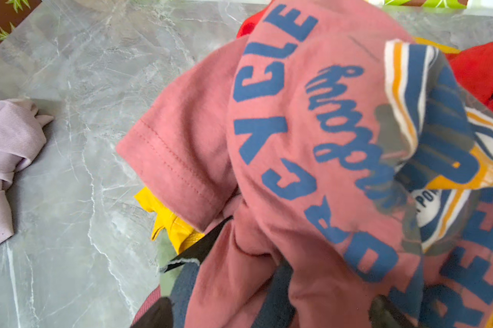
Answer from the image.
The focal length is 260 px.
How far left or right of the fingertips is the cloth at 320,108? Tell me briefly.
20 mm to the right, roughly.
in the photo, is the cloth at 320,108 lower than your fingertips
No.
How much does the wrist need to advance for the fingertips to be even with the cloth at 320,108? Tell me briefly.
30 mm more.
